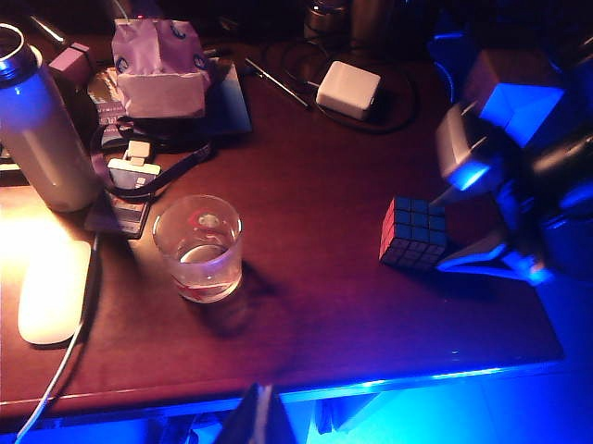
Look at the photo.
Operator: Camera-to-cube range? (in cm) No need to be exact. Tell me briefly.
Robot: The camera is 45 centimeters from the cube.
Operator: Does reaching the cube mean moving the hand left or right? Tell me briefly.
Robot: Right, I think.
